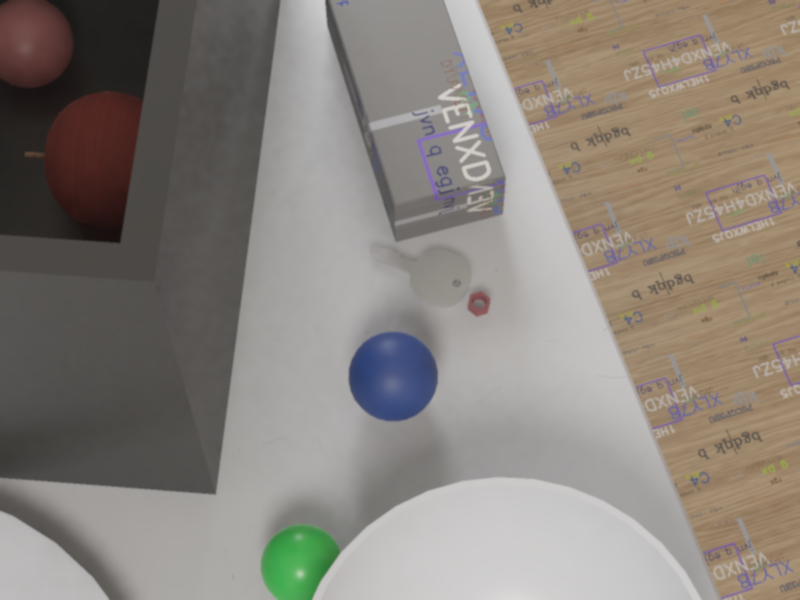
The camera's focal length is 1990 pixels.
the nut near 478,297 distance from lens - 36 in
camera-to-ball near 297,561 distance - 33 in
true distance the ball near 297,561 to the box near 417,113 - 9 in
greater camera distance (the box near 417,113, point 160,3) - The box near 417,113
distance camera to point 590,5 - 74 in
point 239,113 camera depth - 34 in
camera depth of point 313,307 - 36 in
